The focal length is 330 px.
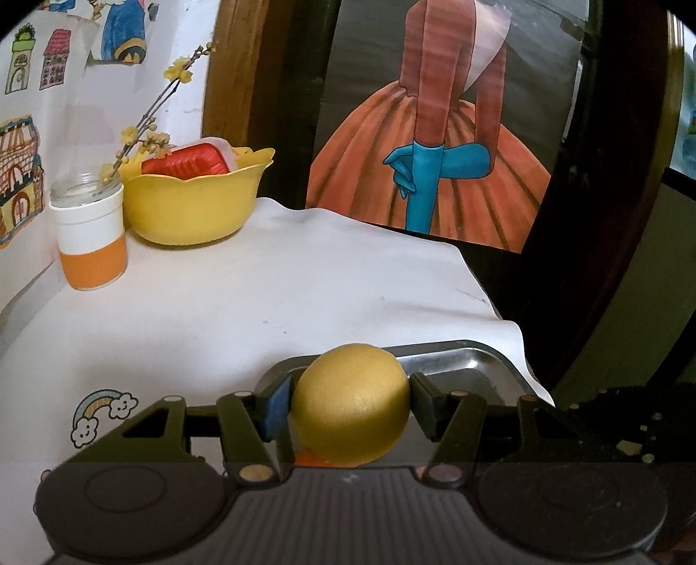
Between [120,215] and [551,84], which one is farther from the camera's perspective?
[551,84]

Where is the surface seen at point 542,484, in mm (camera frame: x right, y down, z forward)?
(39, 37, 49)

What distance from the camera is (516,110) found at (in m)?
0.600

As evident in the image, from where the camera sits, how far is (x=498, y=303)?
0.914 m

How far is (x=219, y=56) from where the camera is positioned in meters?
0.360

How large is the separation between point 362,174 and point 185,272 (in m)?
0.510

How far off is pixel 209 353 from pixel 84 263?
0.169m

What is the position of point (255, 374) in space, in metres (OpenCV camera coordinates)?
(-0.069, 0.054, 0.224)

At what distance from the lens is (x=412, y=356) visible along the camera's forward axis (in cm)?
24.5

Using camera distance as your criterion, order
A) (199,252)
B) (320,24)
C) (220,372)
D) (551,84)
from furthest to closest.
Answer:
1. (551,84)
2. (320,24)
3. (199,252)
4. (220,372)

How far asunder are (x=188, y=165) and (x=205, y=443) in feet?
0.952

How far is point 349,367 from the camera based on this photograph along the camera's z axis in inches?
5.21

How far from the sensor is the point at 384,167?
69.1cm

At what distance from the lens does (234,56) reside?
36.5cm

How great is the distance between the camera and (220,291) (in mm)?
296

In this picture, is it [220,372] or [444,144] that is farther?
[444,144]

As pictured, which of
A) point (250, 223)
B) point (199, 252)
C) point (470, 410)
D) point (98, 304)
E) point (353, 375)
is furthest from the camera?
point (250, 223)

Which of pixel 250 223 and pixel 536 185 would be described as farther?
pixel 536 185

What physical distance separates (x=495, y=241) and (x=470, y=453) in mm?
842

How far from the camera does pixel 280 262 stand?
36.4cm

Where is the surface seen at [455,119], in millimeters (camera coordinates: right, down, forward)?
(237, -412, 622)

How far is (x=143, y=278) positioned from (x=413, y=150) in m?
0.611

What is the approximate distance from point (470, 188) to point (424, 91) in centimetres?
26.2
